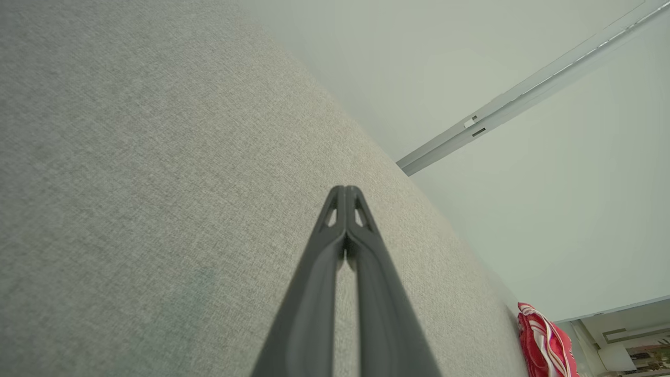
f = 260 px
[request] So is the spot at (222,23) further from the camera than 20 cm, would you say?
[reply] yes
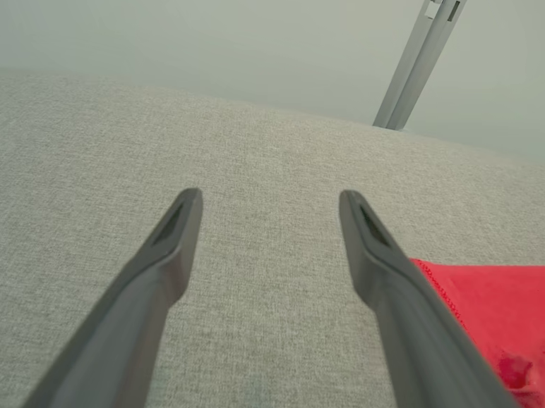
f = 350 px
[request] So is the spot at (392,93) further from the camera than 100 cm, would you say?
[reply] no
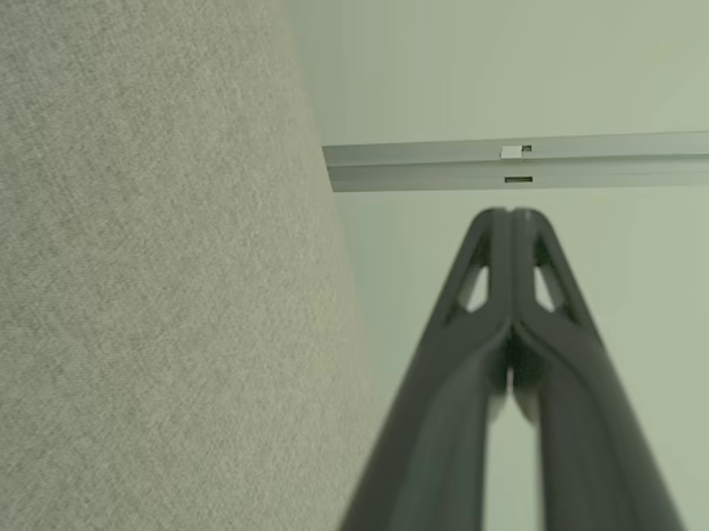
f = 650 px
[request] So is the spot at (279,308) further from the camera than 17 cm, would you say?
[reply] yes
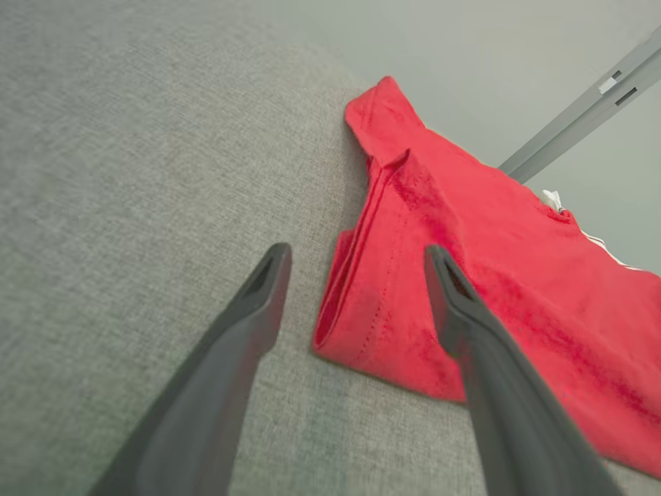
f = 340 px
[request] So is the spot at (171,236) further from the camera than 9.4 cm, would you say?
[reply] yes
